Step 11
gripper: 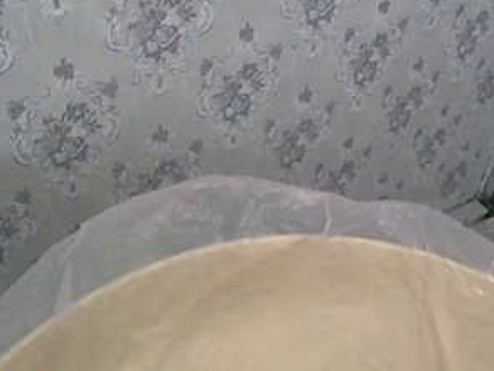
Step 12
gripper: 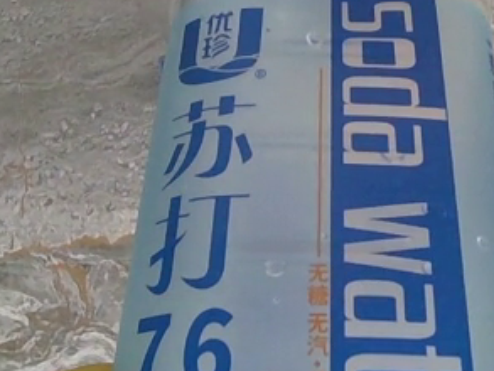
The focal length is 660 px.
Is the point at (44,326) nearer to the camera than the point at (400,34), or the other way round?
The point at (400,34)
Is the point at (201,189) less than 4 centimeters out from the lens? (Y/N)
N
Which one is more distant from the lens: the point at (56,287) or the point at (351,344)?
The point at (56,287)
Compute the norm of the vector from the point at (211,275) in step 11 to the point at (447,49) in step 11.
37 centimeters
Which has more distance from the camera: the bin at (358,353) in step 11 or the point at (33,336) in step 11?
The bin at (358,353) in step 11
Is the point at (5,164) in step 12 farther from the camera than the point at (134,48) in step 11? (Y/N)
N
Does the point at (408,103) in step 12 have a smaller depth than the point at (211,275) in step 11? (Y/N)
Y
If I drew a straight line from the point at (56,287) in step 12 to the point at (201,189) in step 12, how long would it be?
18 centimeters
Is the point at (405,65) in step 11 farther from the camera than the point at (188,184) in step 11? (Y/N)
Y
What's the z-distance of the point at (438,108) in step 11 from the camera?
60 centimeters
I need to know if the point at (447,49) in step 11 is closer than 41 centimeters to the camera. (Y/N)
N
